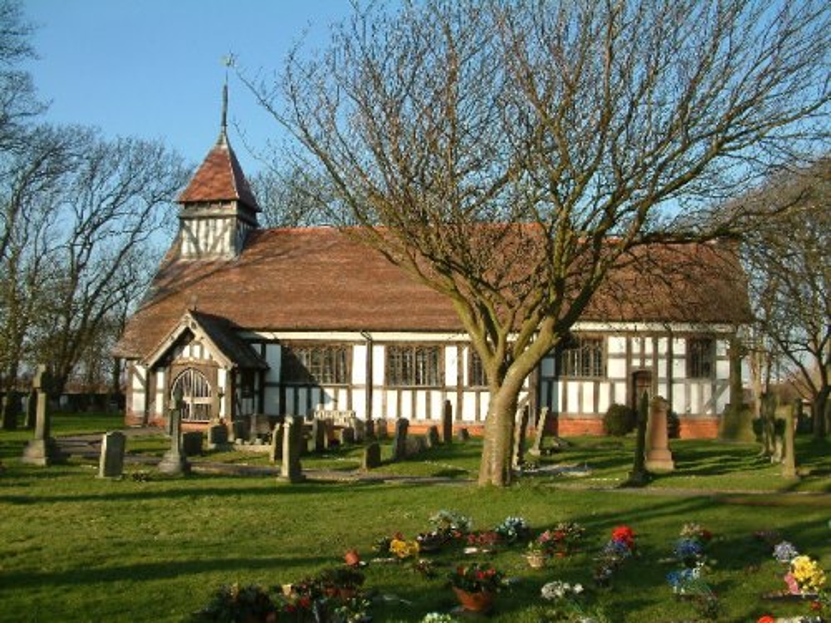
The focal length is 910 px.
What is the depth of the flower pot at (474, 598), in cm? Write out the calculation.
Edge pixels: (453, 590), (495, 595)
True size ≈ 36.9 cm
Apparent size = √((495 − 453)² + (595 − 590)²) = 42 px
Depth = focal length × true size / apparent size = 910 × 36.9 / 42 = 799.5 cm
